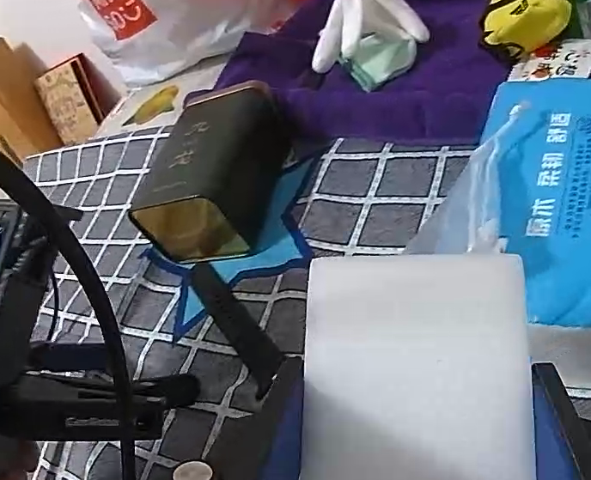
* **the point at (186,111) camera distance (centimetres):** 41
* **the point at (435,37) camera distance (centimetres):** 43
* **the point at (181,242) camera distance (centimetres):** 37
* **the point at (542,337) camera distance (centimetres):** 18
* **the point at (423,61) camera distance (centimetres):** 41
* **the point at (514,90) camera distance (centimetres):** 26
